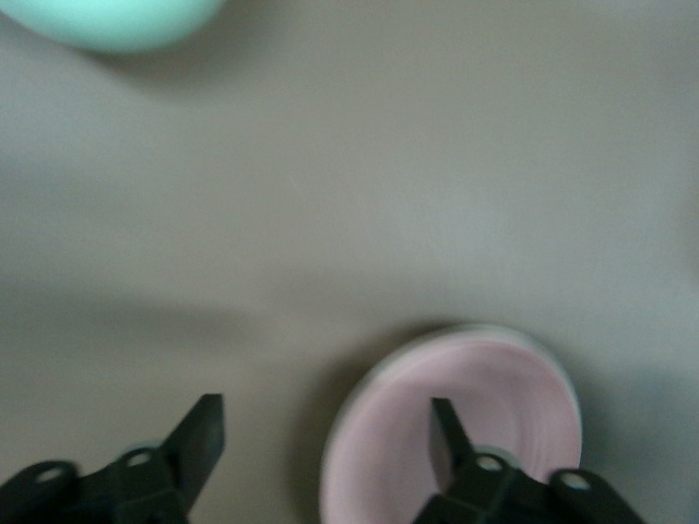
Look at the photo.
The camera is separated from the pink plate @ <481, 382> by 285 millimetres.
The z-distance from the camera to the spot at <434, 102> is 276 millimetres.
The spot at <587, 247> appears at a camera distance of 317 millimetres.
